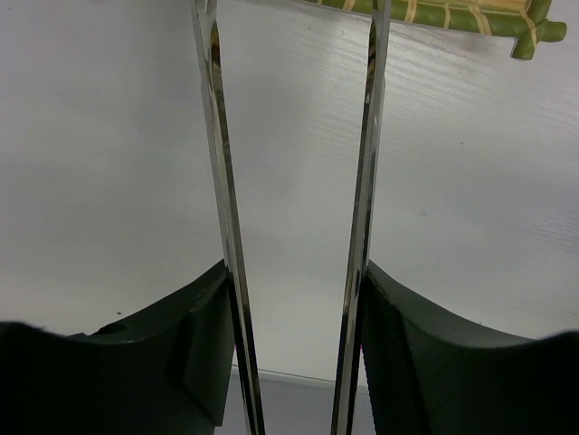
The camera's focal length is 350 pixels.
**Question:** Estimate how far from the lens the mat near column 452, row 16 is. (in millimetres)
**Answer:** About 166 mm.

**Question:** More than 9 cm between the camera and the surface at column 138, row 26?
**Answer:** yes

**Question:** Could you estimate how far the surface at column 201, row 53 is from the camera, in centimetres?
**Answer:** 18.1 cm from the camera.

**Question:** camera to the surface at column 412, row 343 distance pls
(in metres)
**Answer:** Approximately 0.071 m.

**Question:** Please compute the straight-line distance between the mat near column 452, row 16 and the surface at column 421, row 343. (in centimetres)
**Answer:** About 16.4 cm apart.

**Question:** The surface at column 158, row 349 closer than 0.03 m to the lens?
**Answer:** no

